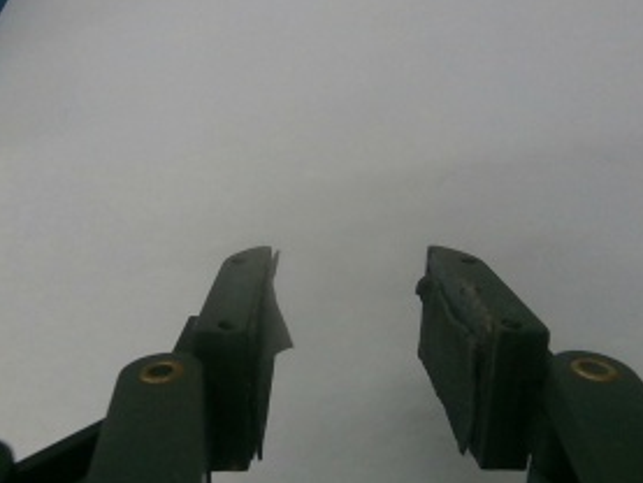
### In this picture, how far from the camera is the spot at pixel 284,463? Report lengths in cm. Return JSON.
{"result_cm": 13}

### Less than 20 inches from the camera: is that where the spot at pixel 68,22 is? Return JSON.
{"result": true}

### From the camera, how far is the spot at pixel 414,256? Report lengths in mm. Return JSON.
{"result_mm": 149}

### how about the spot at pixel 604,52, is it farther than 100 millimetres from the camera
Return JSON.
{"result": true}

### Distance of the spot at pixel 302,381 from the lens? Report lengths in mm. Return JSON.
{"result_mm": 139}

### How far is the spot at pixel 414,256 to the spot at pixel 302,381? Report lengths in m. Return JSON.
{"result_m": 0.05}

